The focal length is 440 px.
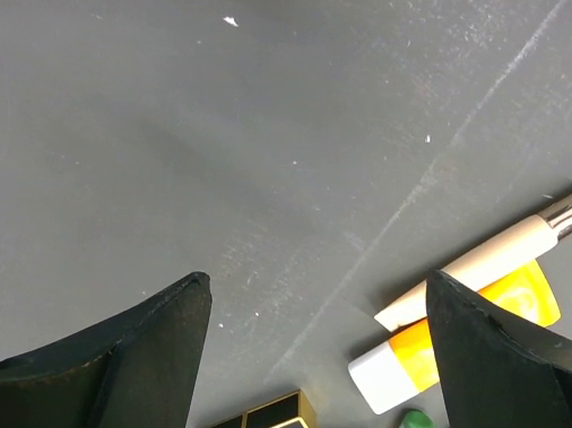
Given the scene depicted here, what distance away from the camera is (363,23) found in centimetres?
19.9

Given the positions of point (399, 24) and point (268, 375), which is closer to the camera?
point (399, 24)

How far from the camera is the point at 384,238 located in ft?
0.75

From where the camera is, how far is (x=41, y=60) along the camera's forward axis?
20.8 centimetres

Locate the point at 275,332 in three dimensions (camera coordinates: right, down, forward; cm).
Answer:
(-0.6, 6.7, 24.9)

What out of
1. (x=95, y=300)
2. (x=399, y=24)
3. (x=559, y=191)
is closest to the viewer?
(x=399, y=24)

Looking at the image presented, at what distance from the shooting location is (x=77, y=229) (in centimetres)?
23.3

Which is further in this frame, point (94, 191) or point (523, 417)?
point (94, 191)

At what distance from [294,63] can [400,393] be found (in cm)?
18.1

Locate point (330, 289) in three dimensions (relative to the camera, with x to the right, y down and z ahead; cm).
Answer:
(2.5, 4.1, 24.0)

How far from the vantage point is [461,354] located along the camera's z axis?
10.6 centimetres

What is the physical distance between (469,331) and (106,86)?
189 mm

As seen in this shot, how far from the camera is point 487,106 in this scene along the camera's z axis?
20.8cm

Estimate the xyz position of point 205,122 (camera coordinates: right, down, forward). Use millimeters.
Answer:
(-38, -44, 215)

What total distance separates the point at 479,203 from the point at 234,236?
0.13 m

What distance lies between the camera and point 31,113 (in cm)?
21.6

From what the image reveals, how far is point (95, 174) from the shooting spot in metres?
0.22

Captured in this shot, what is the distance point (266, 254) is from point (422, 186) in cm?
8.8

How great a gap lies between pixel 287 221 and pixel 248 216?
20 millimetres

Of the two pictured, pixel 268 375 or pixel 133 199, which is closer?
pixel 133 199

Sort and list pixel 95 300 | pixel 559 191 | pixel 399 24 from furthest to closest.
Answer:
pixel 95 300 > pixel 559 191 > pixel 399 24

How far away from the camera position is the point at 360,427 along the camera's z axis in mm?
268

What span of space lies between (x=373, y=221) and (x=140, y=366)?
6.11 inches
